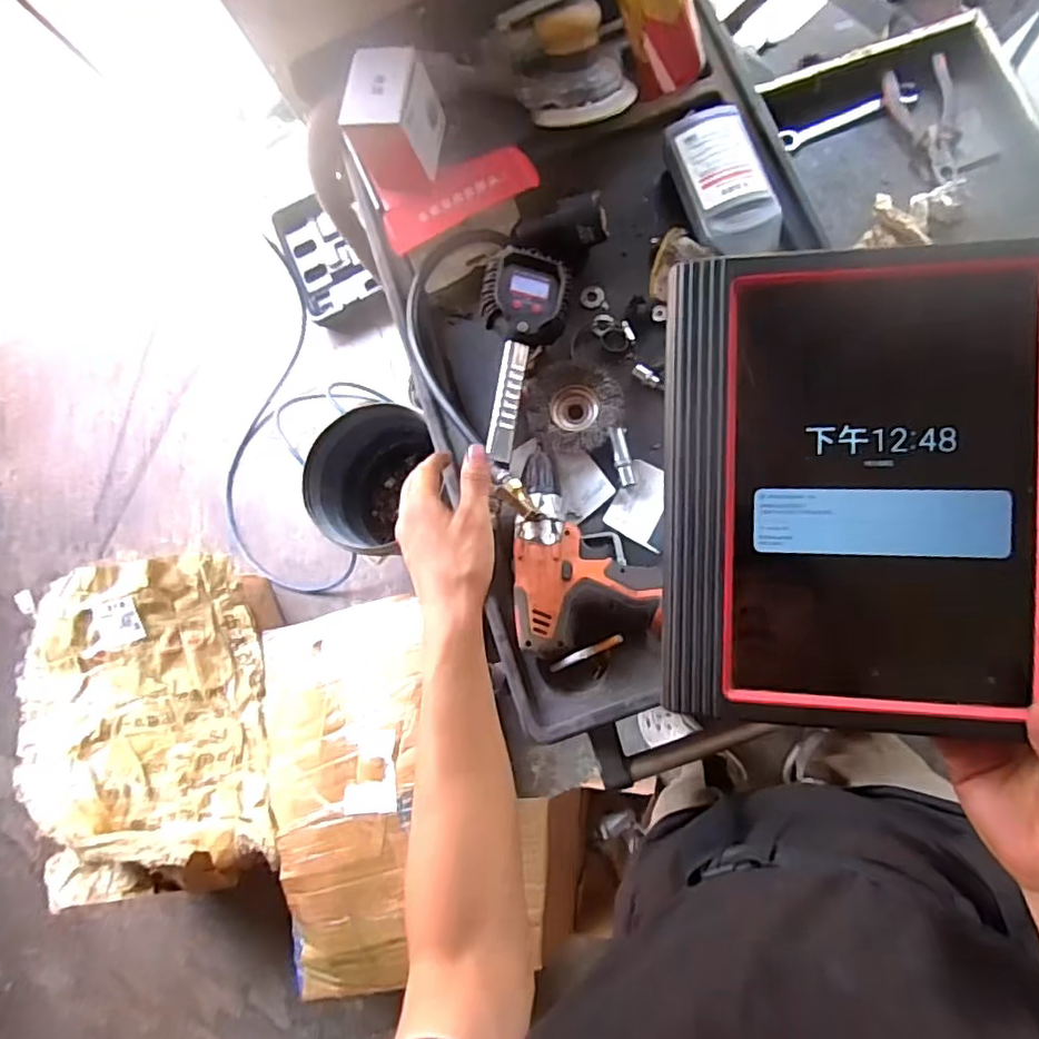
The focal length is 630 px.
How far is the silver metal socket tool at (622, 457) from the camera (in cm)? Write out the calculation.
Edges: (616, 427), (627, 487)
Real size across the line of sight ≈ 5.9 cm
Apparent size = √((627 − 616)² + (487 − 427)²) = 61 px
Depth = focal length × real size ÷ apparent size = 630 × 5.9 ÷ 61 = 60.9 cm
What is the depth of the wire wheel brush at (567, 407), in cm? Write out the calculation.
Edges: (523, 407), (623, 407)
Real size across the line of sight ≈ 9.7 cm
Apparent size = 623 − 523 = 100 px
Depth = focal length × real size ÷ apparent size = 630 × 9.7 ÷ 100 = 61.1 cm
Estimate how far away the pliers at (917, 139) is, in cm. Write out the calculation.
Edges: (893, 70), (924, 178)
Real size across the line of sight ≈ 14.0 cm
Apparent size = √((924 − 893)² + (178 − 70)²) = 112 px
Depth = focal length × real size ÷ apparent size = 630 × 14.0 ÷ 112 = 78.8 cm
